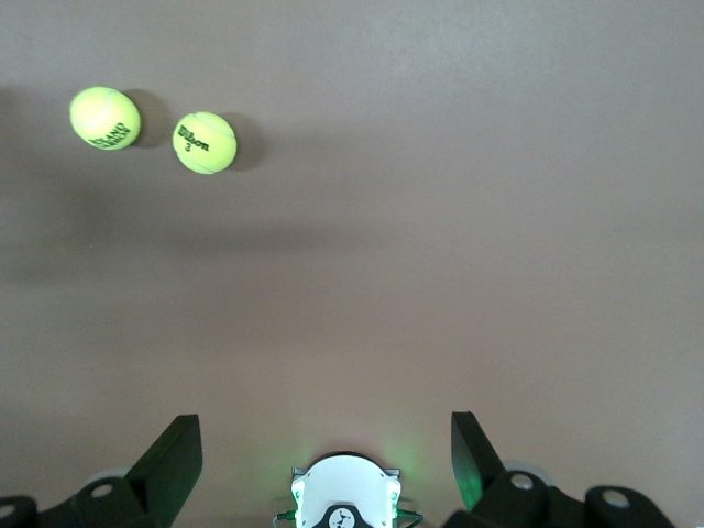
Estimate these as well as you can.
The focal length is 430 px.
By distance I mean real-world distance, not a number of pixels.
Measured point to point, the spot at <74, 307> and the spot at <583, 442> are 32.7 inches apart.
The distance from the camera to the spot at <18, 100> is 19.9 inches.
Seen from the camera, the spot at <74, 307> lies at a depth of 24.3 inches.
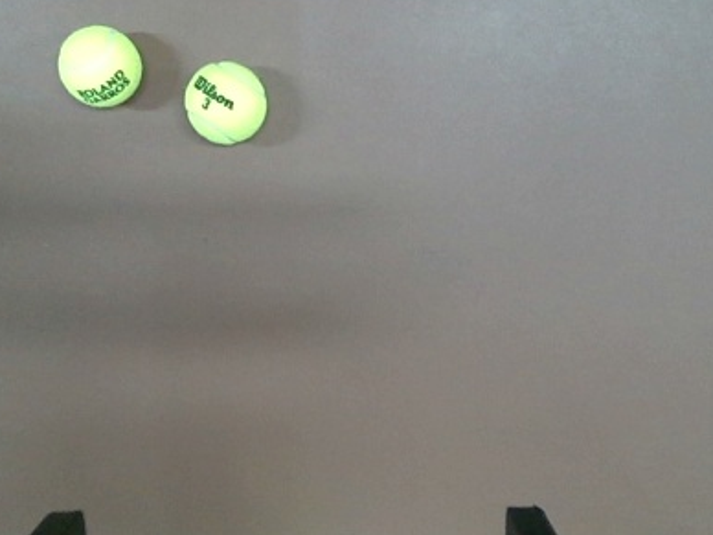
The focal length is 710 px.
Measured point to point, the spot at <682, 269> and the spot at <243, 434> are 17.7 inches apart.
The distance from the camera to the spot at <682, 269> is 25.5 inches.
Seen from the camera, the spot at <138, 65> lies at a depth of 23.8 inches.
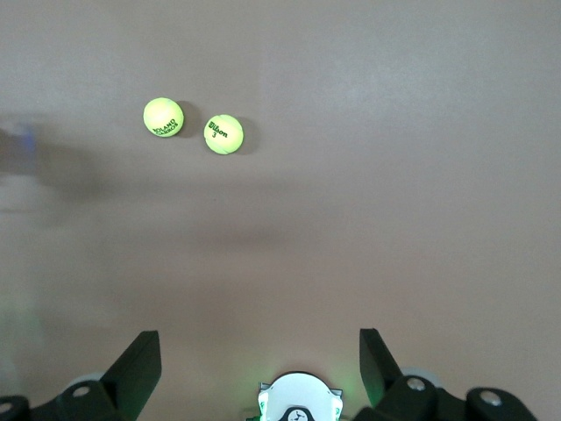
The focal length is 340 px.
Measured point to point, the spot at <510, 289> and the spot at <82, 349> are 37.3 inches apart.
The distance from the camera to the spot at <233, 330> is 29.3 inches.
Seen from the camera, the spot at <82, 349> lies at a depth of 31.2 inches.
